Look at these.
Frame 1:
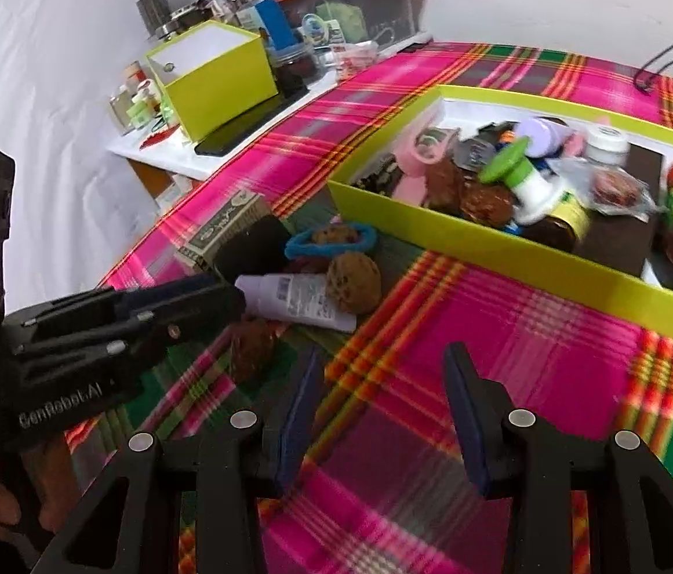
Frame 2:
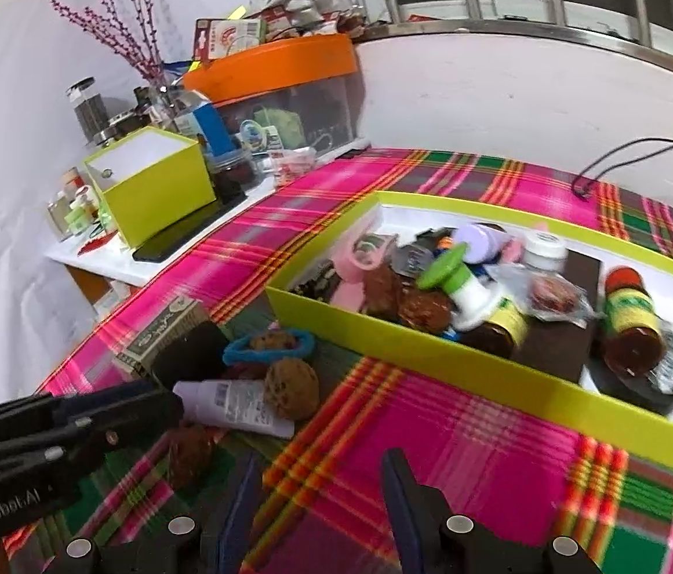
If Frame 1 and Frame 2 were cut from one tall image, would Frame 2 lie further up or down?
Up.
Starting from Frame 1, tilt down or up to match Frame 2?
Up.
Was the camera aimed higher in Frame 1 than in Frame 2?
No.
